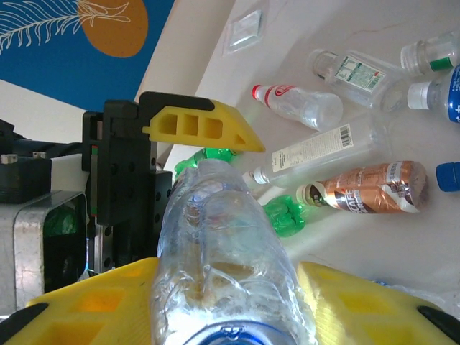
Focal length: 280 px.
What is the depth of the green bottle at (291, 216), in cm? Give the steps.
Real size: about 5.8 cm
Opposite edges: (281, 196), (298, 231)
Size in pixels = sqrt((298 - 281)^2 + (231 - 196)^2) = 39 px
Distance = focal length * real size / size in pixels = 280 * 5.8 / 39 = 41.6 cm
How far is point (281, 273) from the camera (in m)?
0.08
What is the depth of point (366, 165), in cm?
36.2
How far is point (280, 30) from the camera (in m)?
0.58
